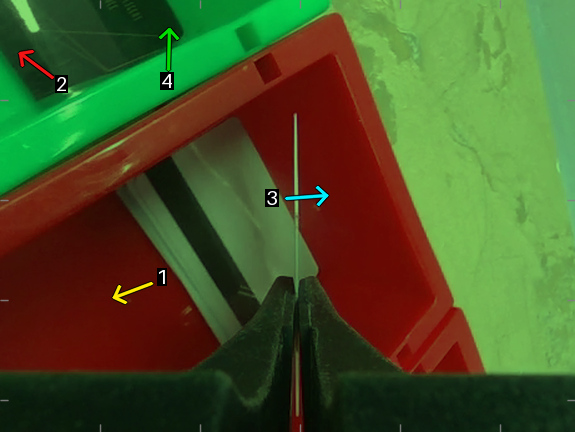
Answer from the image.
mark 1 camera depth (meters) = 0.189
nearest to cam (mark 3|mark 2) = mark 2
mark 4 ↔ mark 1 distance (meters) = 0.107
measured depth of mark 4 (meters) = 0.195
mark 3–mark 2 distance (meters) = 0.119
